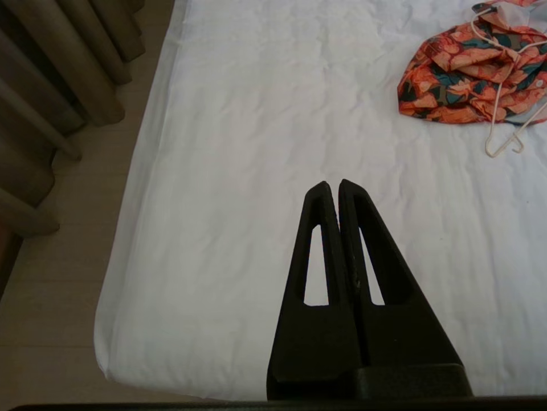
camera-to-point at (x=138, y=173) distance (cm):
66
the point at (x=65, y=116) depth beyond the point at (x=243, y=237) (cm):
85
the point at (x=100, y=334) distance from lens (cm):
56
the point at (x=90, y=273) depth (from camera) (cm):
125
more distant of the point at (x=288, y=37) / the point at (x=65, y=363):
point at (x=65, y=363)
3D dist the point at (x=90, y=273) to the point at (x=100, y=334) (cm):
77
